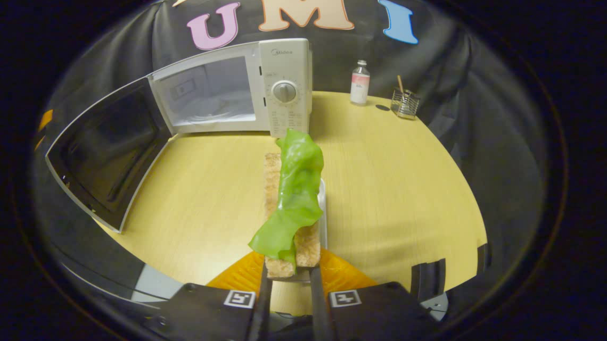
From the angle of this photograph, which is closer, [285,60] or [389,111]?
[285,60]

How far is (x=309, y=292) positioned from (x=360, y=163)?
0.280m

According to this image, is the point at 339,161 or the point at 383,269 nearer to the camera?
the point at 383,269

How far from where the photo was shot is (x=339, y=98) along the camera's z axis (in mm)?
581

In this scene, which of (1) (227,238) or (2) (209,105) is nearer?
(1) (227,238)

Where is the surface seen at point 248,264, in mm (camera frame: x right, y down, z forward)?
(-37, 74, 96)

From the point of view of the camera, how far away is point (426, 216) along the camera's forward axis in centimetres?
24.1

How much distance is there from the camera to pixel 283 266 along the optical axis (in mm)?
91

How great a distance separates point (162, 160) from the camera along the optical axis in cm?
34.6

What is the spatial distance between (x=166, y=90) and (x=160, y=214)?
0.369m

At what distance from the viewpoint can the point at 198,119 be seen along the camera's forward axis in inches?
15.25

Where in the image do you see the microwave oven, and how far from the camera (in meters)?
(247, 87), 0.334 meters

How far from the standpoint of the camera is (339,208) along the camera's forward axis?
26.2 cm

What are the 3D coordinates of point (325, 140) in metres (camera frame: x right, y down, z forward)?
(0.051, -0.079, 0.388)

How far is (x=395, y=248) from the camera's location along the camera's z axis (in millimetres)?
207

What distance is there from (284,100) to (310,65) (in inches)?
4.27

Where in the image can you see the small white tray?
[323, 205]

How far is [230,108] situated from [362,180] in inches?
14.93

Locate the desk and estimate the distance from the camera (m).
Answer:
(401, 194), 0.278 m

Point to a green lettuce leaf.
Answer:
(297, 188)

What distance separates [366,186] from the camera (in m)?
0.293
